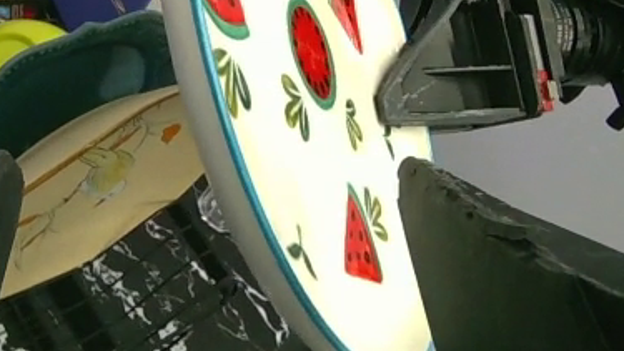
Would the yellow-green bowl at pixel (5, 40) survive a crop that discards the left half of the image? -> no
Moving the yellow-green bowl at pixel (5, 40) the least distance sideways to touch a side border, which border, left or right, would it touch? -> left
